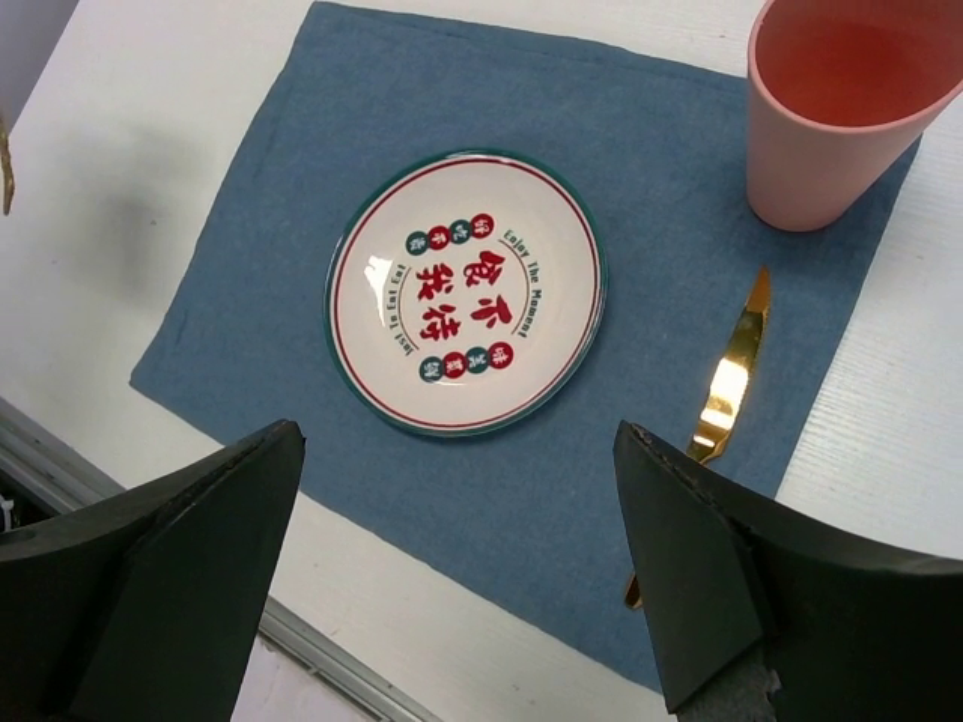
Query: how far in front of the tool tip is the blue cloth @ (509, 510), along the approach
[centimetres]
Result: 8.6 cm along the approach axis.
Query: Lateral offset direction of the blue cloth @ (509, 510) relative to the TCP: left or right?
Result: Right, no doubt.
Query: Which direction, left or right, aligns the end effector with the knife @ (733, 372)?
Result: Right for the knife @ (733, 372).
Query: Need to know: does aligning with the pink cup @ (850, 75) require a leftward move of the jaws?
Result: No
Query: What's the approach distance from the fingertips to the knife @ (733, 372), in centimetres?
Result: 13.8 cm forward.
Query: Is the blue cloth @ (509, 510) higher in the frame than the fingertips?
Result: No.
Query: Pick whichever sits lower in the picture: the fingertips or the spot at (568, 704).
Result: In the picture, the spot at (568, 704) appears lower than the fingertips.
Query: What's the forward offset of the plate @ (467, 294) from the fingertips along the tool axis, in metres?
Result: About 0.218 m along the axis.
